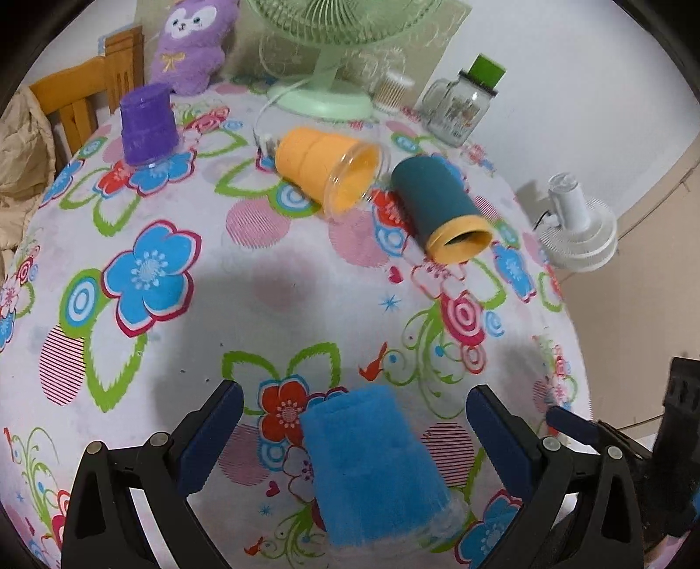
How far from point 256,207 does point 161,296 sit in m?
0.108

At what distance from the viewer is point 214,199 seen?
0.198m

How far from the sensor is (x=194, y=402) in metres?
0.134

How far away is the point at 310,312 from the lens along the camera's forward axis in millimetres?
183

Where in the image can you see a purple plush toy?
(193, 44)

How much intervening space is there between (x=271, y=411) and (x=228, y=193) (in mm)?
183

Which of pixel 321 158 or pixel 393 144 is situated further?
pixel 393 144

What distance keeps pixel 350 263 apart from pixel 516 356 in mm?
185

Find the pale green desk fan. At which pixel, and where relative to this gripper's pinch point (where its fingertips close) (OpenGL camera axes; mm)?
(324, 94), offset (-41, 348, -178)

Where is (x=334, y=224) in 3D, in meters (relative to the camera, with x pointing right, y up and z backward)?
(-0.016, 0.069, -0.224)

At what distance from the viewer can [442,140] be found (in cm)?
38.8

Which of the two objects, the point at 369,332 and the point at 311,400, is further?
the point at 369,332

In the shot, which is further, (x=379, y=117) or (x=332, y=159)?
(x=379, y=117)

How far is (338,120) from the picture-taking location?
31.7 centimetres

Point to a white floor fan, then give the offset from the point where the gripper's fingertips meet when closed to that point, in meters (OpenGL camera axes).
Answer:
[578,228], offset (0.624, 0.248, -0.395)

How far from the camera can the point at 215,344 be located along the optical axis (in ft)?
0.503

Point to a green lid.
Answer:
[486,72]

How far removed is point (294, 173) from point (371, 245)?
3.57 inches

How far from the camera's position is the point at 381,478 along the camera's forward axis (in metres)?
0.103

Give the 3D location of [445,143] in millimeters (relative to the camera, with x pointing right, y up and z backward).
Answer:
(163, 284, -390)

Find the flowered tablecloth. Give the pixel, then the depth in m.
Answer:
(153, 280), 0.154 m

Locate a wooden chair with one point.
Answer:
(83, 101)

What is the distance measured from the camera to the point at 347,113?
31.9cm
